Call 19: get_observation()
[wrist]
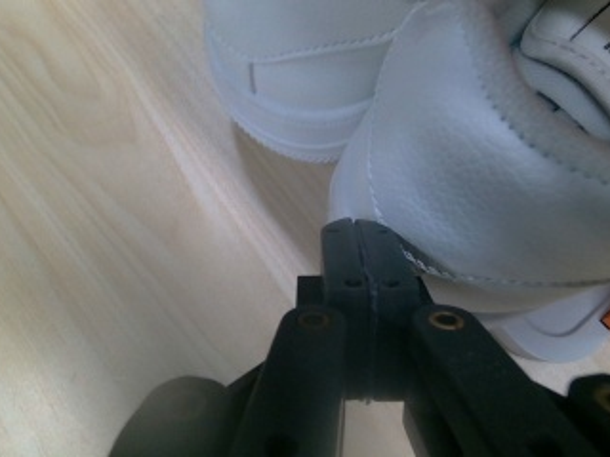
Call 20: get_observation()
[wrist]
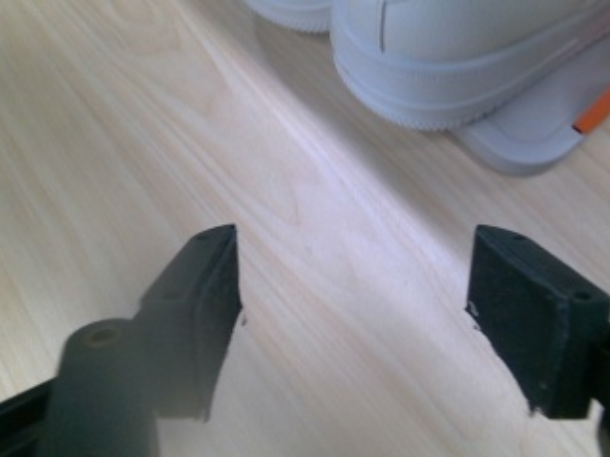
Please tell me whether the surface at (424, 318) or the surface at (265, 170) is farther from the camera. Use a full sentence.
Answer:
Seen from the camera, of the surface at (424, 318) and the surface at (265, 170) the further one is the surface at (265, 170).
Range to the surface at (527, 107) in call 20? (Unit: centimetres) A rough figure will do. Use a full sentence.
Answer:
Measured from the camera, the surface at (527, 107) in call 20 is 18cm away.
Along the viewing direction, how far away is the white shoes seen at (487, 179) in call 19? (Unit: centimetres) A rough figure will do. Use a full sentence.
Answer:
The white shoes seen at (487, 179) in call 19 lies at roughly 7cm from the camera.
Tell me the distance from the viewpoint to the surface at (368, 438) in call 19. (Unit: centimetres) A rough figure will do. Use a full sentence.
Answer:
Relative to the camera, the surface at (368, 438) in call 19 sits at a depth of 16cm.
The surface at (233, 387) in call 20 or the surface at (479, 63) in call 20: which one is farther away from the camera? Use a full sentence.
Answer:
Comparing how far the surface at (233, 387) in call 20 and the surface at (479, 63) in call 20 are from the camera, the farther is the surface at (233, 387) in call 20.
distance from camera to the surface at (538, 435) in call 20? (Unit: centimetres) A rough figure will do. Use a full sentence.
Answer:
From where the picture was taken, the surface at (538, 435) in call 20 is about 15cm away.
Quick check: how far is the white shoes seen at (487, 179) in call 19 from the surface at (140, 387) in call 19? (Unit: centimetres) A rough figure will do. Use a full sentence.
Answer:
The Euclidean distance from the white shoes seen at (487, 179) in call 19 to the surface at (140, 387) in call 19 measures 16cm.
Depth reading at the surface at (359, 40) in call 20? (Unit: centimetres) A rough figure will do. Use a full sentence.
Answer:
The distance from the camera to the surface at (359, 40) in call 20 is 16cm.
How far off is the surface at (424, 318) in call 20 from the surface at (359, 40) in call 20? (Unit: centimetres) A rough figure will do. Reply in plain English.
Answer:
Straight-line distance, the surface at (359, 40) in call 20 to the surface at (424, 318) in call 20: 12cm.
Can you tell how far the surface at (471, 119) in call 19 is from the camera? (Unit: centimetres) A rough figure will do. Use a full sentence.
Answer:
Relative to the camera, the surface at (471, 119) in call 19 sits at a depth of 6cm.
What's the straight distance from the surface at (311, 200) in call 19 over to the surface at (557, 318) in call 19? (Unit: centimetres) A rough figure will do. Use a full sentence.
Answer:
The distance of the surface at (311, 200) in call 19 from the surface at (557, 318) in call 19 is about 11cm.
